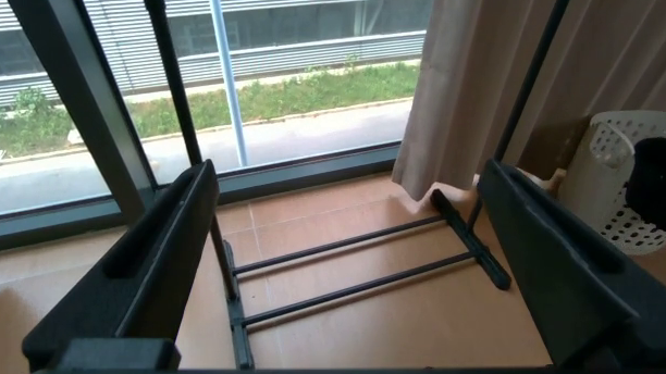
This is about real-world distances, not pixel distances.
Going straight from the point at [590, 75] to the point at [623, 9] covers 187 millimetres.
Going straight from the point at [480, 129] to the point at [606, 24] covers 404 millimetres.
Going straight from the point at [452, 119] to the point at [467, 148] covers 137 millimetres.
The range from the camera to the point at [452, 119] is 1074 millimetres.
Looking through the camera, the point at [590, 75] is about 1056 millimetres away.
